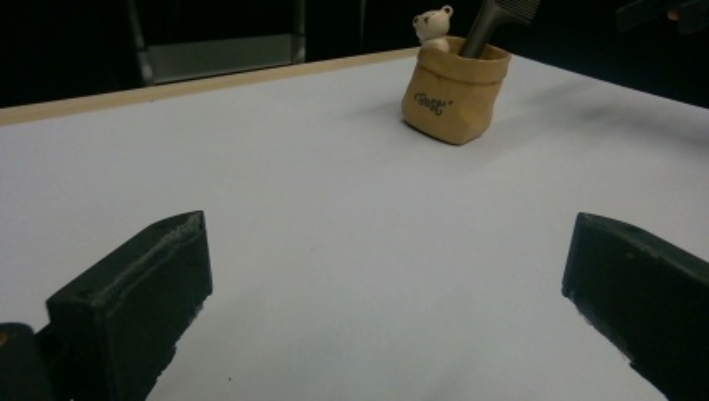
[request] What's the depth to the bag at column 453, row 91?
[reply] The camera is 30.5 centimeters from the bag at column 453, row 91.
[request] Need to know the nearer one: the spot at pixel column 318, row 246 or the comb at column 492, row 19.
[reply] I'd say the spot at pixel column 318, row 246.
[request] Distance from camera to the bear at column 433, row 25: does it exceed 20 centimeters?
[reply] Yes
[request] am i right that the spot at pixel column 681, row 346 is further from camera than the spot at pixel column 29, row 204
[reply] No
